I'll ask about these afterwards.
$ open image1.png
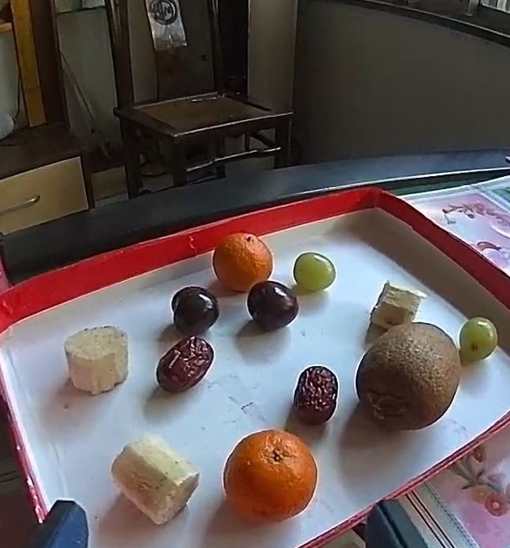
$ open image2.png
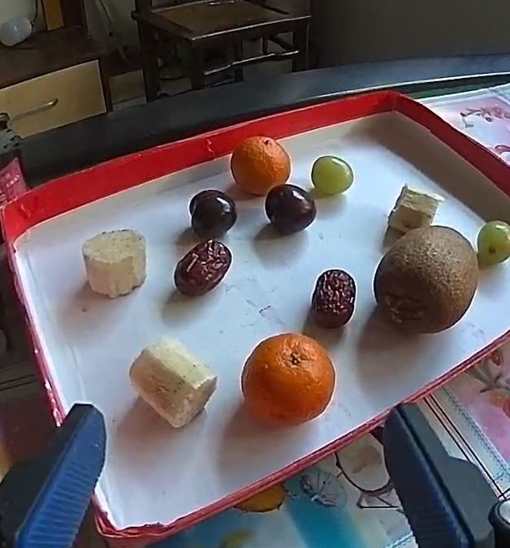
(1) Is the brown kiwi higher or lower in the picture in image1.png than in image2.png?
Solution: lower
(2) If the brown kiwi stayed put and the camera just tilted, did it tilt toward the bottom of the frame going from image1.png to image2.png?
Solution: yes
